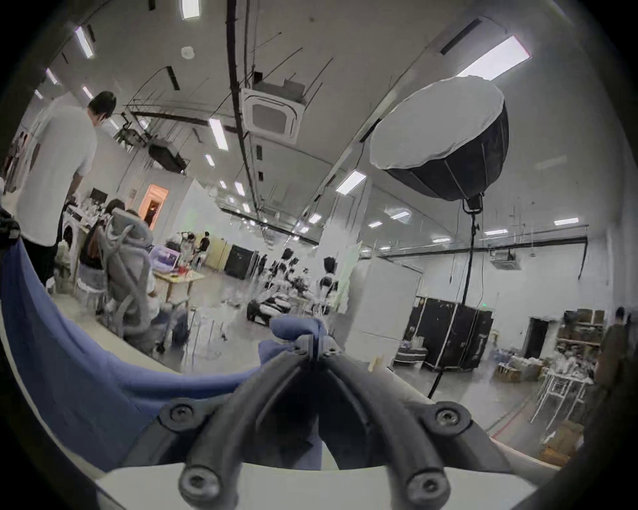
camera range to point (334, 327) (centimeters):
341.1
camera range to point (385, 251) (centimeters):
811.0
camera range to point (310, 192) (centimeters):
778.1
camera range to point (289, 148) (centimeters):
571.7
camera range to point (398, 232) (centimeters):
806.7
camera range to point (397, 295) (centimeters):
292.3
